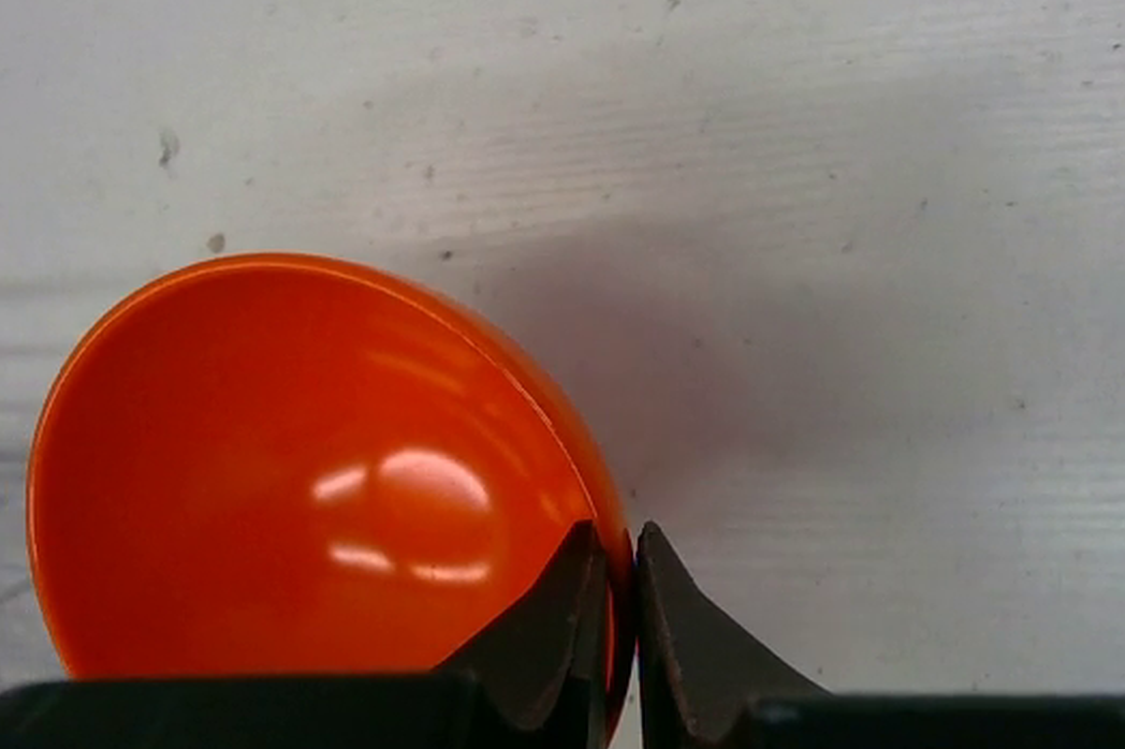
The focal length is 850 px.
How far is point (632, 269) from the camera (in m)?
0.194
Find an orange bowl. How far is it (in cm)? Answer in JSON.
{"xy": [301, 466], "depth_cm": 17.8}
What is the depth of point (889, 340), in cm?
18.0
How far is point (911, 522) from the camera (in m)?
0.189
